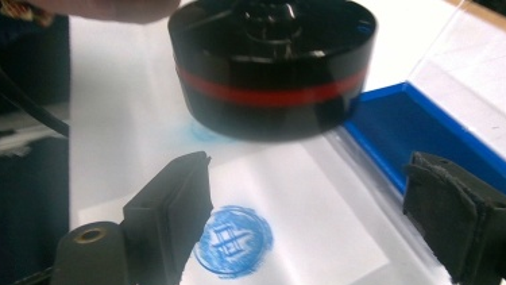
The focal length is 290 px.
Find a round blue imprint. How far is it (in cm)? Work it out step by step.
Pixel: (234, 246)
Edges: (214, 272), (254, 212)
Apparent size = √((254 − 214)² + (272 − 212)²) = 72 px
Actual size ≈ 4.0 cm
Depth = focal length × actual size ÷ apparent size = 290 × 4.0 ÷ 72 = 16.1 cm
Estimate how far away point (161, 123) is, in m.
0.225
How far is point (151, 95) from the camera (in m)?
0.248
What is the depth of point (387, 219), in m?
0.179
